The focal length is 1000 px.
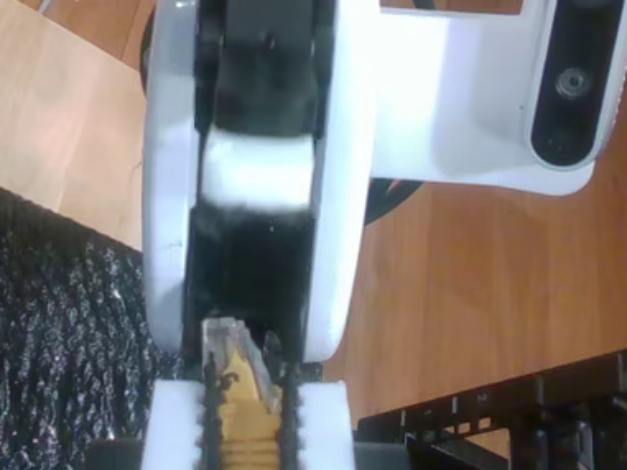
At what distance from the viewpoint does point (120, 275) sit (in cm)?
54.7

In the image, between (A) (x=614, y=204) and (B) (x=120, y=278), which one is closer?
(B) (x=120, y=278)

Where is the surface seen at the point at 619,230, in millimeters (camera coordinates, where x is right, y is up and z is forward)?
(800, 13, 2689)

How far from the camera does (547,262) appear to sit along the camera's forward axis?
2413 mm

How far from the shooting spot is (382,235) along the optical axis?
2.035 m

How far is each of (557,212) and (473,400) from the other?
1.929 metres

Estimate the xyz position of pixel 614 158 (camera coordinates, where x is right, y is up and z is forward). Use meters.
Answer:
(0.818, 0.210, 2.784)

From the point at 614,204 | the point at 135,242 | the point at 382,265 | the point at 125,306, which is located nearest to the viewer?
the point at 125,306

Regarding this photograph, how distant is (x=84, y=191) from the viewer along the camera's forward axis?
65.8 centimetres

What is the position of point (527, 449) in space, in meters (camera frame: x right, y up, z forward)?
(0.120, -0.121, 0.581)

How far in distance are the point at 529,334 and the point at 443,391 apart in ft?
1.149

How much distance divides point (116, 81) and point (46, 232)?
21.7 centimetres

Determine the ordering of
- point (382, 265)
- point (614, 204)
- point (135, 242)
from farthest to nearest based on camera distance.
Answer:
1. point (614, 204)
2. point (382, 265)
3. point (135, 242)

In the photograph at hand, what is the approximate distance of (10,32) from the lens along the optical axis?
0.673 meters

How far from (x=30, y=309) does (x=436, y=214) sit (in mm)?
1725

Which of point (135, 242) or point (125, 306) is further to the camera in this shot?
point (135, 242)

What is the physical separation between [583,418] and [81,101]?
382 millimetres

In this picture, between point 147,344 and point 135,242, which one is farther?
point 135,242

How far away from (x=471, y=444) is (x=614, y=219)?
2.086 m

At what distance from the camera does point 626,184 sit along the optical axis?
278.3 centimetres

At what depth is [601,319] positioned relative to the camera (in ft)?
8.213

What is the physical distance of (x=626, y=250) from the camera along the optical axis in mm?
2681

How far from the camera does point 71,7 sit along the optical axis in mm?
1843
